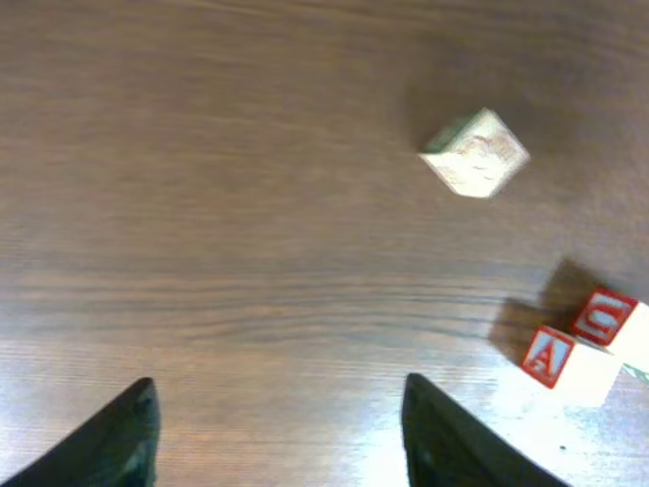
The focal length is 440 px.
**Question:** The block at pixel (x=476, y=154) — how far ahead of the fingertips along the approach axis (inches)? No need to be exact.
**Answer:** Approximately 5 in.

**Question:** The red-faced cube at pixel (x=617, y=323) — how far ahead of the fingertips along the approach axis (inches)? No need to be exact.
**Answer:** Approximately 5 in.

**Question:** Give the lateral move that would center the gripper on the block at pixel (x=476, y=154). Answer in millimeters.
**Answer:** Looks like 92 mm to the right.

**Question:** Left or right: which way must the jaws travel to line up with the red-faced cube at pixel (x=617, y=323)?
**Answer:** That's right.

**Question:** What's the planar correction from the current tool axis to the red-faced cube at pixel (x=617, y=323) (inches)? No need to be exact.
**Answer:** Move 7 in to the right and 3 in down.

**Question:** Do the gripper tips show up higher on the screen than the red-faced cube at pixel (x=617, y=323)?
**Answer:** No.

